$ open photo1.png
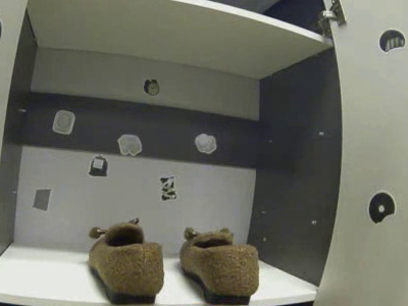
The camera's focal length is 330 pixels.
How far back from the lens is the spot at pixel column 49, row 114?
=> 0.585 m or so.
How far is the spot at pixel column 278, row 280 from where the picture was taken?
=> Around 0.529 m.
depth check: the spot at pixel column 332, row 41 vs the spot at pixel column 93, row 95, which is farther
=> The spot at pixel column 93, row 95 is farther.
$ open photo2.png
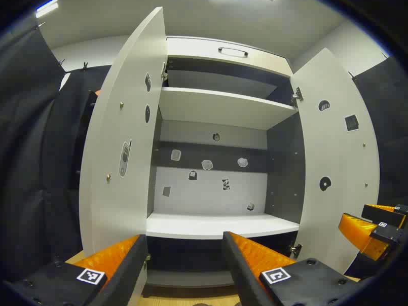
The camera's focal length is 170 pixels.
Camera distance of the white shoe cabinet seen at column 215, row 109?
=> It's roughly 0.620 m from the lens.
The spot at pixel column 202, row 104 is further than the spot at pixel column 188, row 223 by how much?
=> Roughly 0.110 m farther from the camera.
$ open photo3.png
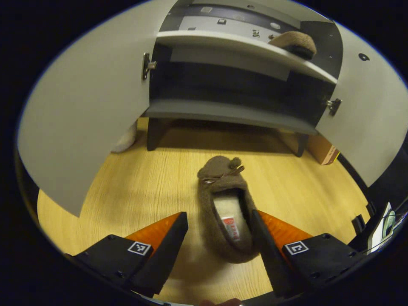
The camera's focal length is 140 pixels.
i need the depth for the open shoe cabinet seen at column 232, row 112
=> Depth: 0.299 m.
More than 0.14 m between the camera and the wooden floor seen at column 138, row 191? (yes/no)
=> yes
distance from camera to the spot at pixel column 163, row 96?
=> 0.347 m from the camera.
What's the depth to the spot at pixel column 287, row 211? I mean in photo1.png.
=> That's 0.636 m.
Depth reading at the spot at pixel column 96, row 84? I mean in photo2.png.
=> It's 0.919 m away.
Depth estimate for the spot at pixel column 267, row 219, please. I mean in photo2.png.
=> The camera is 0.544 m from the spot at pixel column 267, row 219.
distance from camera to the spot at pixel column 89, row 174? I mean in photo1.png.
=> Roughly 0.613 m from the viewpoint.
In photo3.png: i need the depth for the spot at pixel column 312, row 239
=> The depth is 0.055 m.
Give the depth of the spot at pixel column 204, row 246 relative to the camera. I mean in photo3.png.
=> I'd estimate 0.186 m.
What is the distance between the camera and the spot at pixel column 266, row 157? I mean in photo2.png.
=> Roughly 0.799 m from the viewpoint.
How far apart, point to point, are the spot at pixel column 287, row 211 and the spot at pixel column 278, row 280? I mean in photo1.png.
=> Approximately 0.161 m.
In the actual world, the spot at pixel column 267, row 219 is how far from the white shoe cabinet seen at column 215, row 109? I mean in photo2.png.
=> 0.527 m
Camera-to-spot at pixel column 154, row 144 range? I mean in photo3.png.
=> The depth is 0.354 m.
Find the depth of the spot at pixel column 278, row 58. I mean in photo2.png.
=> Its depth is about 0.579 m.
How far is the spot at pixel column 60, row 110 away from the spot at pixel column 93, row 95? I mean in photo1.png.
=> 0.076 m or so.
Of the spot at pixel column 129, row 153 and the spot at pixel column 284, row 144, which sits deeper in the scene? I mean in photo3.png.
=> Farther: the spot at pixel column 284, row 144
